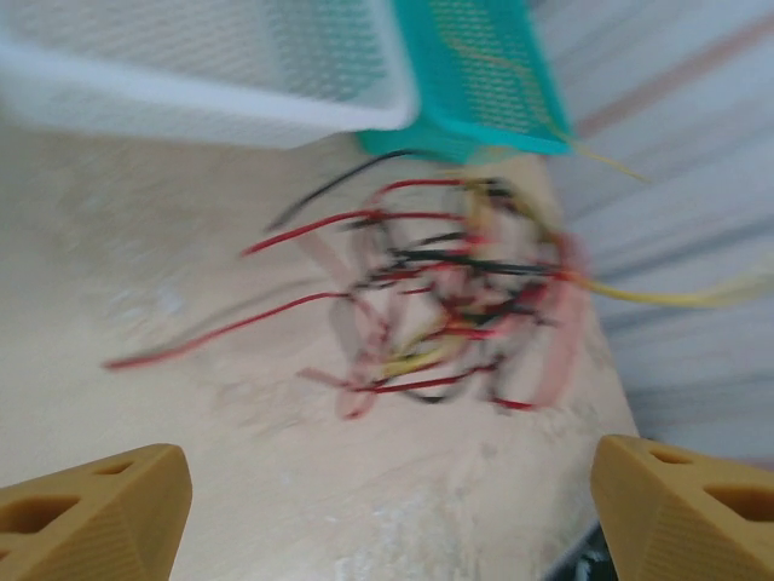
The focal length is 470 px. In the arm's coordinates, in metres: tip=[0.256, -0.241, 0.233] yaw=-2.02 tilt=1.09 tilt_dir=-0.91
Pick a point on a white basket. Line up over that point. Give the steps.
White basket: pixel (267, 73)
Where the gripper would land: (115, 495)
Offset right in the picture ≈ 0.033 m
Offset up in the picture ≈ 0.320 m
Picture right, in the arm's axes = (cos(yaw), sin(yaw)) = (cos(-2.02), sin(-2.02)) = (-0.434, -0.901)
Picture up, in the arm's axes = (-sin(yaw), cos(yaw)) = (0.901, -0.434)
Move = offset right × picture right + offset up × picture up = 0.033 × (-0.434, -0.901) + 0.320 × (0.901, -0.434) = (0.274, -0.169) m
Target = tip + move = (0.256, -0.241) + (0.274, -0.169) = (0.530, -0.410) m
Distance to move = √(0.274² + (-0.169)²) = 0.322 m
Already lined up (within 0.02 m)? 0.322 ≥ 0.02, so no
